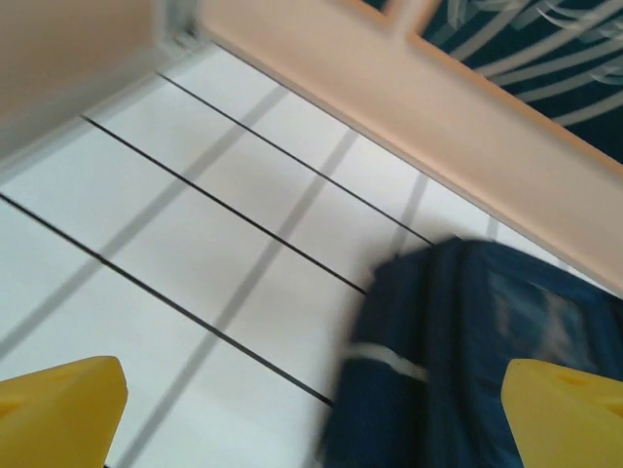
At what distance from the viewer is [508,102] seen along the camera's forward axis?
410mm

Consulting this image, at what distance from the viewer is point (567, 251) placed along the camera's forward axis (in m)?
0.47

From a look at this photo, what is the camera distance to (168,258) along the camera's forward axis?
29.7cm

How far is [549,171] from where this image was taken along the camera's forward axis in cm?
43.5

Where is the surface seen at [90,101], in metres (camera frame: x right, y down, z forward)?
(-0.204, -0.125, 0.355)

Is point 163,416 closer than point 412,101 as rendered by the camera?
Yes

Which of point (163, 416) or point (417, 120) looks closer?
point (163, 416)

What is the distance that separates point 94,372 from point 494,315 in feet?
0.88

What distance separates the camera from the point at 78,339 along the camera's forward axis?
246 millimetres

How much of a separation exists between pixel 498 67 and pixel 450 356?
0.999ft

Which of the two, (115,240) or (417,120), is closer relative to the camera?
(115,240)

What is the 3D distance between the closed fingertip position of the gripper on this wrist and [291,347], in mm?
204

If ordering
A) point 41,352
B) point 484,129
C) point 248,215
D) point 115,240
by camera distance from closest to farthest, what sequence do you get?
point 41,352
point 115,240
point 248,215
point 484,129

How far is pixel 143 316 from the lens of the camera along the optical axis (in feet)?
0.88

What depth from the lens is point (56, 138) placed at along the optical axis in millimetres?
322

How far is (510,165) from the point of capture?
1.469ft

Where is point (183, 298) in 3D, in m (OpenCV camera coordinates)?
(-0.093, 0.046, 0.284)

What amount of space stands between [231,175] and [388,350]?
0.694 feet

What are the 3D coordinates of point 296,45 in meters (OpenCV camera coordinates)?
(-0.016, -0.229, 0.460)

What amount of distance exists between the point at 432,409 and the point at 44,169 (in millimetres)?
334

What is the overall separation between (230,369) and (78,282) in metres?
0.12

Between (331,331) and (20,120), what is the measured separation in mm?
312

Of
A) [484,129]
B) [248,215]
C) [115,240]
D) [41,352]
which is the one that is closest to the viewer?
[41,352]

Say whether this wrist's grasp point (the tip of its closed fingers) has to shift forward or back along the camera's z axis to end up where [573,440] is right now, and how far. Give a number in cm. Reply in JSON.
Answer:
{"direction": "back", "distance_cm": 2.3}

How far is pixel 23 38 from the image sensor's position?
0.33 meters

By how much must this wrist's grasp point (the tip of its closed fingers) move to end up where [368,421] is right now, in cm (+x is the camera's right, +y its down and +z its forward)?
(3.6, 8.2, 14.7)

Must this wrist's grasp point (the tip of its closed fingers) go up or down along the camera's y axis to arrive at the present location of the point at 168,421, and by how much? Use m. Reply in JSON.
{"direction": "down", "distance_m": 0.081}
